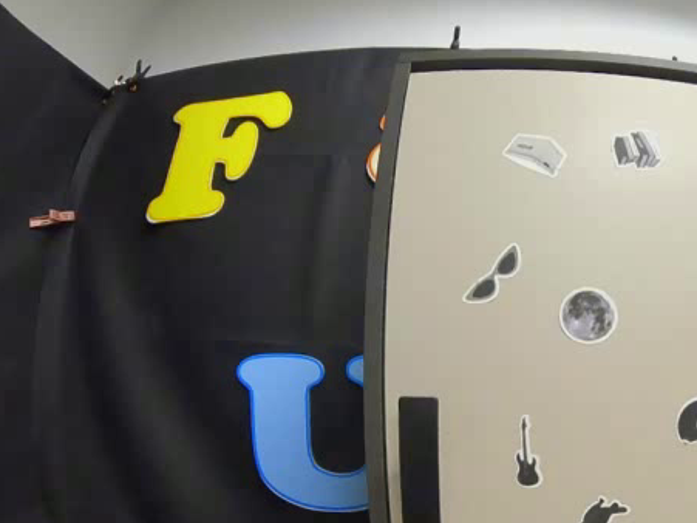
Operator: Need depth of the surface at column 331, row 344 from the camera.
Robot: 91.5cm
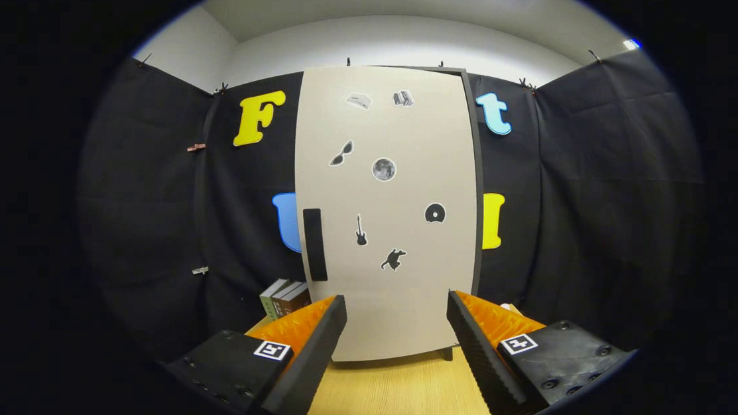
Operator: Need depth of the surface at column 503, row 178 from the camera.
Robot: 93.5cm
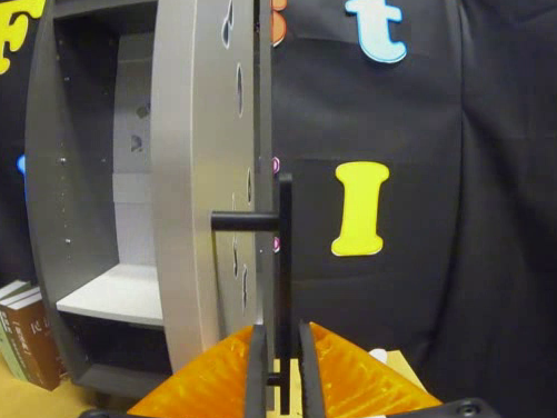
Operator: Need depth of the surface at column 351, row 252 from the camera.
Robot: 111.2cm
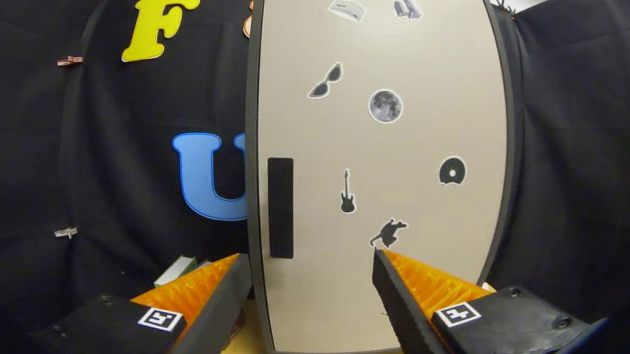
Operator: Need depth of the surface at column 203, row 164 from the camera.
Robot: 81.0cm
